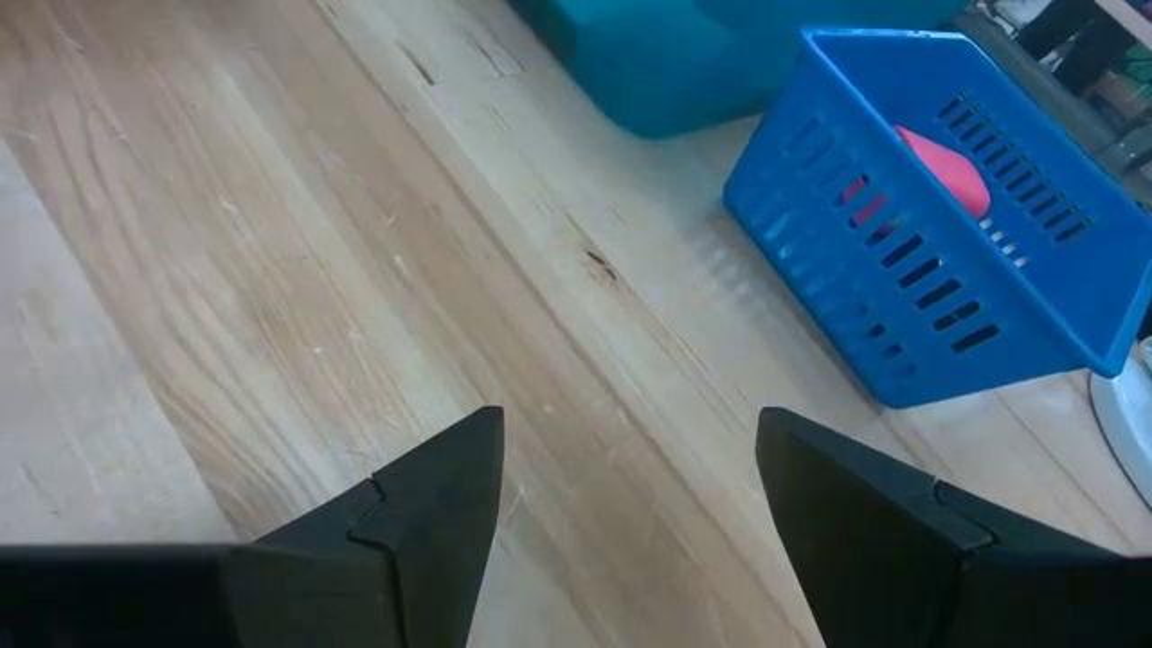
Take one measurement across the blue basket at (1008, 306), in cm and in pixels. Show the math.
True size ≈ 10.0 cm
Edges: (786, 85), (1078, 368)
Apparent size = √((1078 - 786)² + (368 - 85)²) = 407 px
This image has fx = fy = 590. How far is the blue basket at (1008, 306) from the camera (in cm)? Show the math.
Depth = focal length · true size / apparent size = 590 · 10.0 / 407 = 14.5 cm
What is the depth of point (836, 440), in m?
0.09
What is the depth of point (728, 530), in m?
0.14
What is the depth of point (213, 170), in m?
0.12
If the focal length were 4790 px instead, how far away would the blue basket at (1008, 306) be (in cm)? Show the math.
Depth = focal length · true size / apparent size = 4790 · 10.0 / 407 = 117.7 cm
